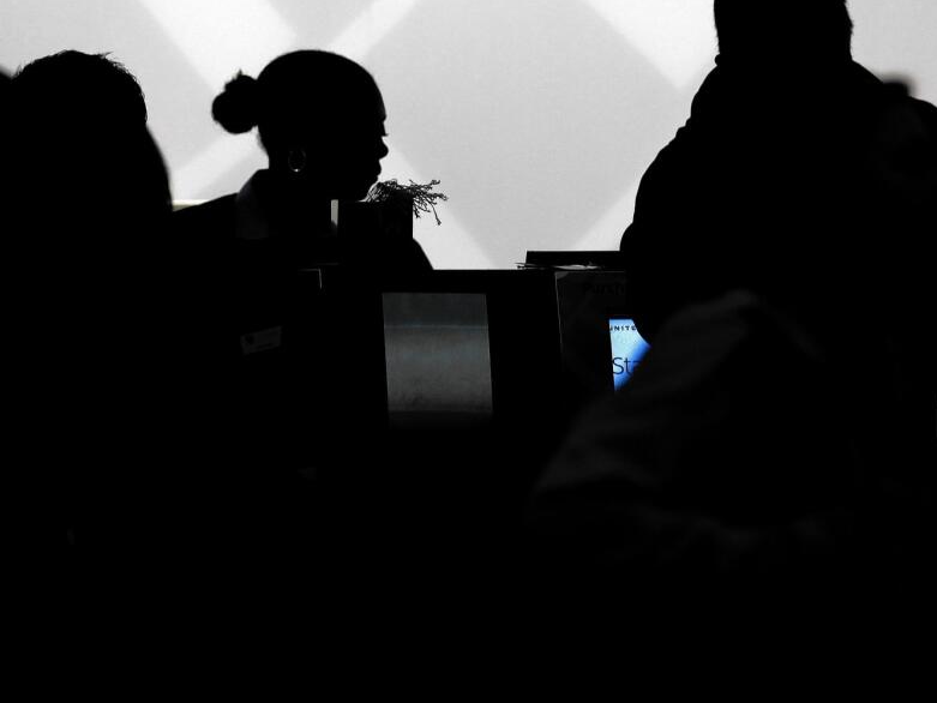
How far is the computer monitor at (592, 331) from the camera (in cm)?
1000.2
